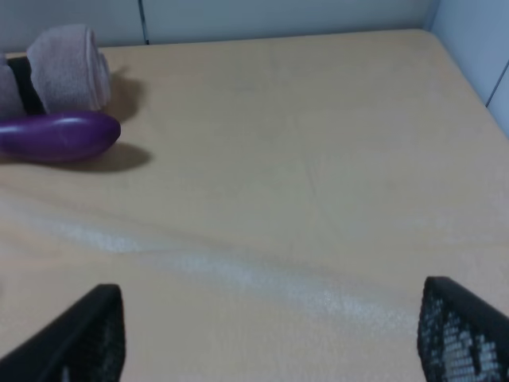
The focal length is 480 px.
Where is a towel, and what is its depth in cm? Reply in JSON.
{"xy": [68, 68], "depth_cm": 51.4}
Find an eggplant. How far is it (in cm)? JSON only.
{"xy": [58, 137], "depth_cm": 48.3}
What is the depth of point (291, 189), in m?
0.500
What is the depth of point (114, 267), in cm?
43.6
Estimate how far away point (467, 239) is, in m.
0.457
